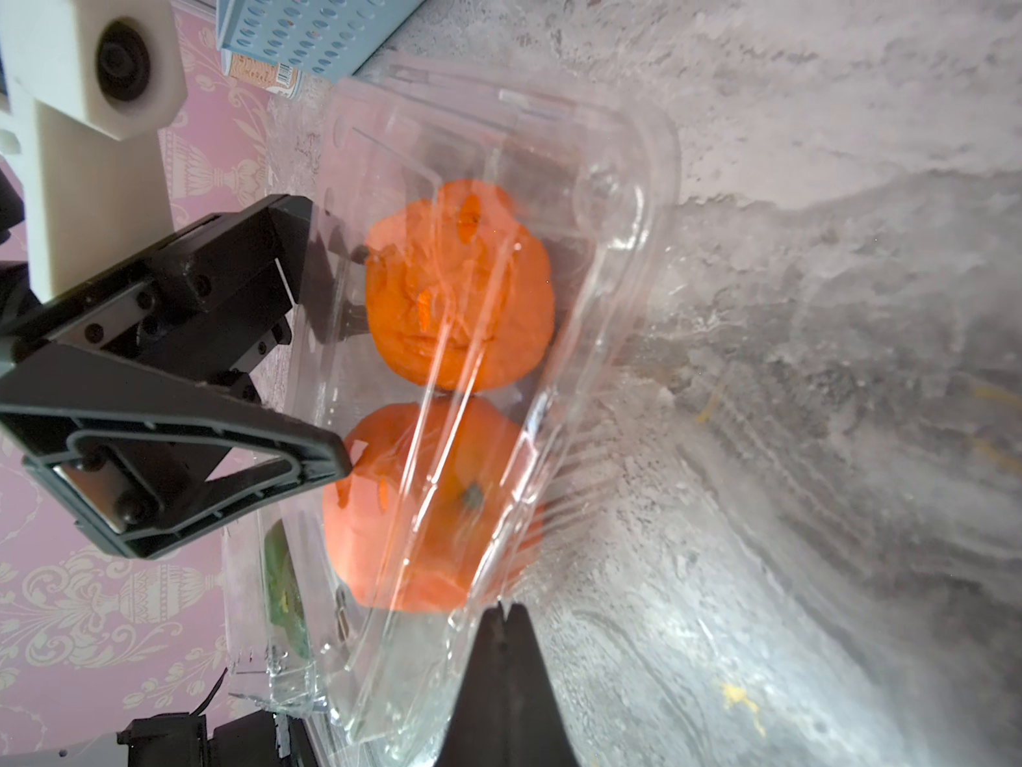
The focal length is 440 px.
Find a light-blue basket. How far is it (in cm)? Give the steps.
Position in the image: (322, 36)
Edge pixels: (217, 40), (383, 40)
Apparent size = 383 − 217 = 166 px
Real size ≈ 10.7 cm
Distance = focal length × real size / apparent size = 440 × 10.7 / 166 = 28.4 cm
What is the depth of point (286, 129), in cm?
49.7
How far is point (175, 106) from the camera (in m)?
0.14
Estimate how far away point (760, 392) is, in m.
0.11
